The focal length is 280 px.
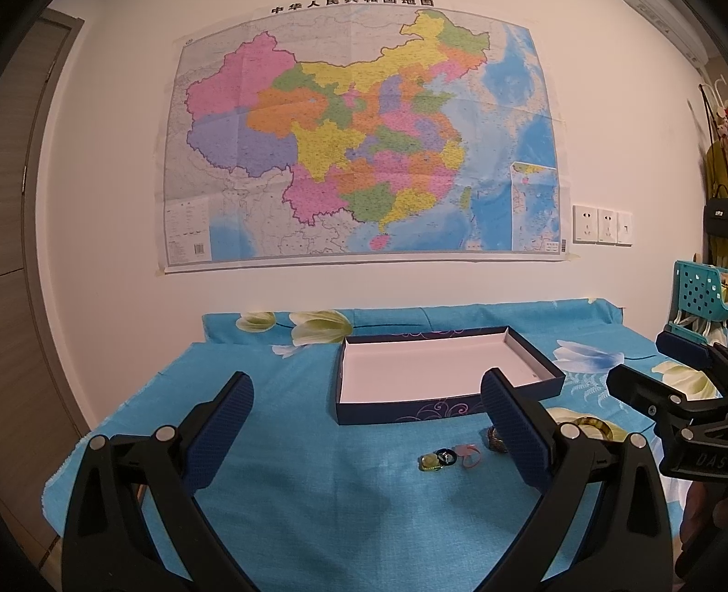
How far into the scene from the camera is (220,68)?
0.432 meters

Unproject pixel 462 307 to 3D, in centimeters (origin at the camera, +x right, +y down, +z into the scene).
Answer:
(19.9, 2.3, 55.3)

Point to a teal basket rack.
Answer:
[697, 296]

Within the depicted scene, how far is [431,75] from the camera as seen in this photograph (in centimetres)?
43.9

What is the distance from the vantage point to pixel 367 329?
54.7 cm

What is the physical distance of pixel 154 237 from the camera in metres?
0.536

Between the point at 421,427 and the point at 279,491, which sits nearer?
the point at 279,491

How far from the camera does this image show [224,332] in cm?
55.4

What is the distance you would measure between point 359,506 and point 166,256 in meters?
0.642

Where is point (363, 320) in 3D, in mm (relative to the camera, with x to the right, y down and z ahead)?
(-1, 48, 549)

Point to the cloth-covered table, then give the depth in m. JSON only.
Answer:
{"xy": [295, 479], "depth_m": 0.218}

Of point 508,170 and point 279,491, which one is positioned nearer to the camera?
point 279,491

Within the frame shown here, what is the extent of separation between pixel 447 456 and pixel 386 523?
0.314 ft

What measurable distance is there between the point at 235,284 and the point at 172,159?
34.5cm

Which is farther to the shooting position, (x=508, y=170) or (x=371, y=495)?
(x=508, y=170)

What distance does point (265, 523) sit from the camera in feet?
0.539

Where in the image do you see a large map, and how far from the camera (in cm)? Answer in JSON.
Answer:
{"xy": [359, 138], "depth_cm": 47.9}

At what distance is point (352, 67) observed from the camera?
43.8 cm

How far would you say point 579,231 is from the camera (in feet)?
1.667

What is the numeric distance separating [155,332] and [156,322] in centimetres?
3.2
